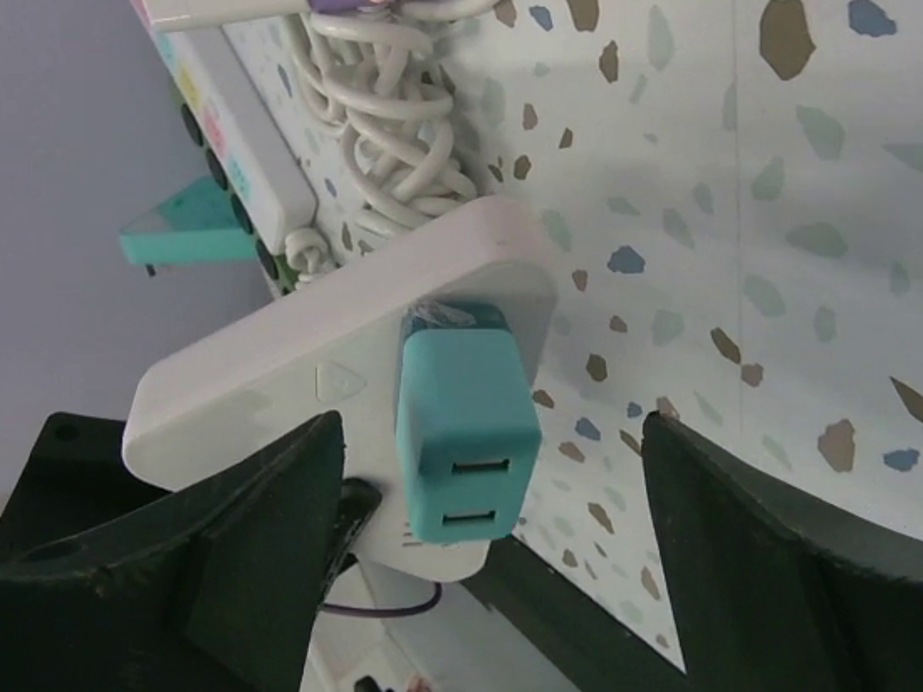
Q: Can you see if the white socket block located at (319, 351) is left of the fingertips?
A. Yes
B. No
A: A
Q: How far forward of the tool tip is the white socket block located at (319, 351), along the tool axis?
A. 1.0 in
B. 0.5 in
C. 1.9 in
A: A
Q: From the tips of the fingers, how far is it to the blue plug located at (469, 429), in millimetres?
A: 15 mm
